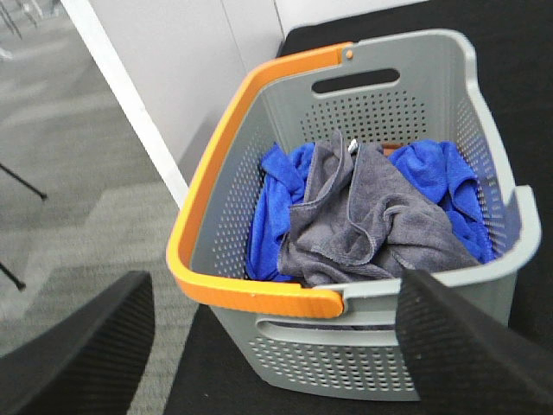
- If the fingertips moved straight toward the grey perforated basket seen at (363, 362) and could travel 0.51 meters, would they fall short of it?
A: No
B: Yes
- A
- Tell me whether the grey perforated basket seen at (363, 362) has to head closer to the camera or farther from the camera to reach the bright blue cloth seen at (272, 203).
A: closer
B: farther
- B
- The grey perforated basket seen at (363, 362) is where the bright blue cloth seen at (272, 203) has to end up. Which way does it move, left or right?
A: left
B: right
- B
